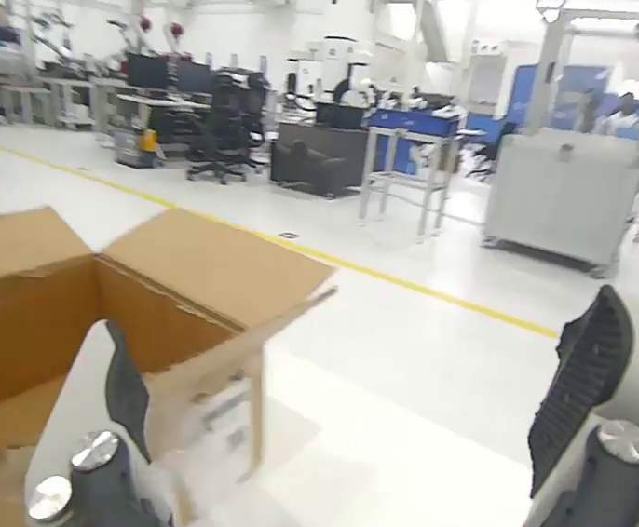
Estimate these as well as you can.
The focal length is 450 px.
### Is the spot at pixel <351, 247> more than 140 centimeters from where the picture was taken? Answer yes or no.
yes

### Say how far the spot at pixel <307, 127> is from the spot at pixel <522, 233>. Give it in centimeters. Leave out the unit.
238.9

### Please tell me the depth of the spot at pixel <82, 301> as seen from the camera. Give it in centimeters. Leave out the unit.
57.0

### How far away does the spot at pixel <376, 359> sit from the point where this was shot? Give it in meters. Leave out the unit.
1.889

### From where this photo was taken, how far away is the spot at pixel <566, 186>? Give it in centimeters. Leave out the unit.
332.7

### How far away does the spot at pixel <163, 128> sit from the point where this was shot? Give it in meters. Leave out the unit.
5.248

